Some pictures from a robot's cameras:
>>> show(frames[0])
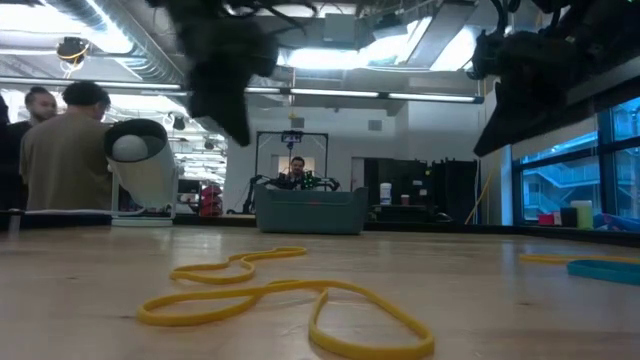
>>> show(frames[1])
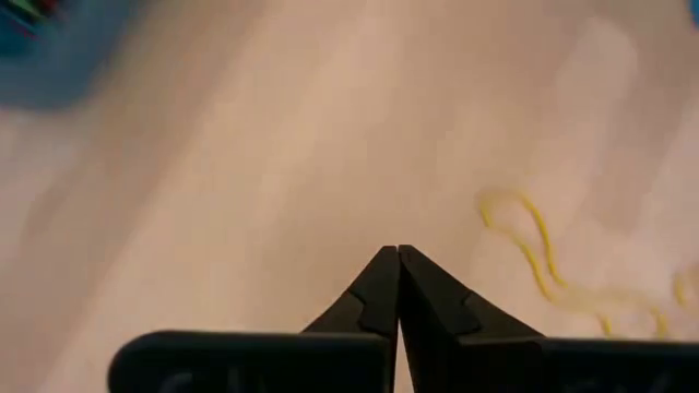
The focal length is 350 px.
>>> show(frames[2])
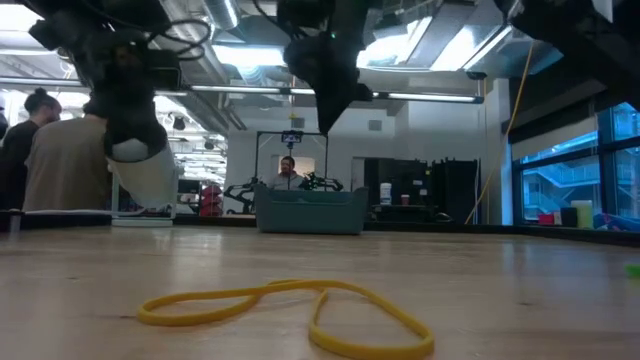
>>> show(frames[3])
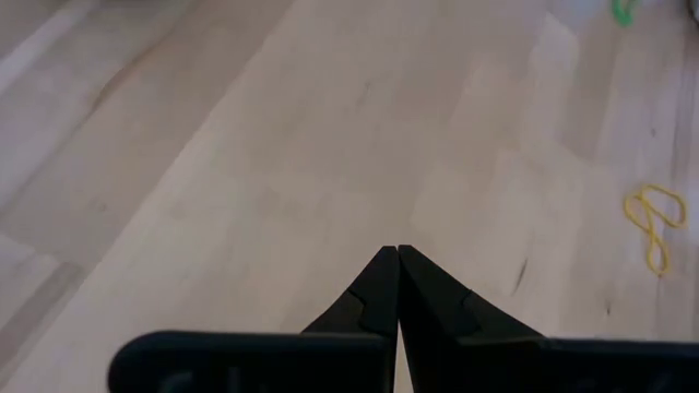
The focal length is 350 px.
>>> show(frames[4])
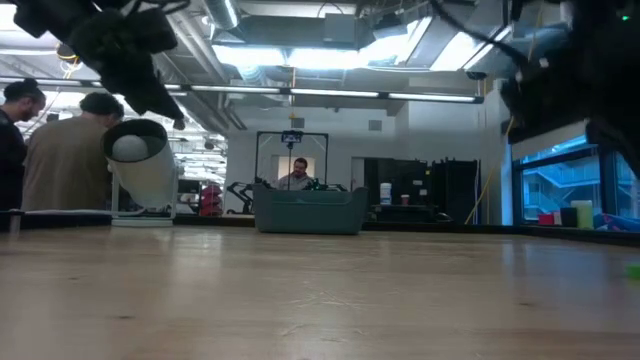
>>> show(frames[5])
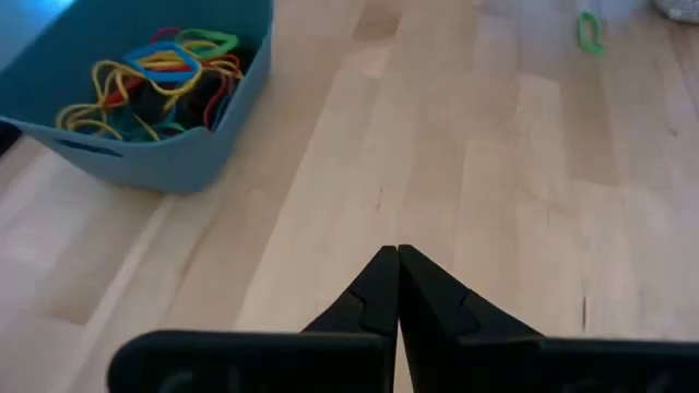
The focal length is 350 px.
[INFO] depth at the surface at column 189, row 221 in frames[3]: 190 millimeters
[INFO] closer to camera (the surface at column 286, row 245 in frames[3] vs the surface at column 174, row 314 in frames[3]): the surface at column 174, row 314 in frames[3]
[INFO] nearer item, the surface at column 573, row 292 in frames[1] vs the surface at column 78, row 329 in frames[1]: the surface at column 78, row 329 in frames[1]
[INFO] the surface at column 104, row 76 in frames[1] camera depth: 208 millimeters
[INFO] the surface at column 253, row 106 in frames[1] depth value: 218 millimeters
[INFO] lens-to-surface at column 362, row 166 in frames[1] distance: 223 millimeters
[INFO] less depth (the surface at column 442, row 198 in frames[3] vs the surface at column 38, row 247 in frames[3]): the surface at column 38, row 247 in frames[3]
